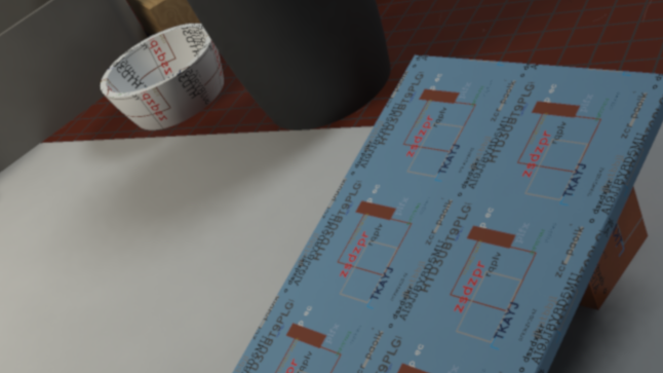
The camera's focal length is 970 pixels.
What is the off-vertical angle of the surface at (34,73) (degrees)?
approx. 0°
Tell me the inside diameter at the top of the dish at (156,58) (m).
approx. 0.068 m
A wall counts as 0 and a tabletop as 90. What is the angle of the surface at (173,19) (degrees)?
approx. 0°
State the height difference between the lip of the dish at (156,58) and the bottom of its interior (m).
approx. 0.027 m
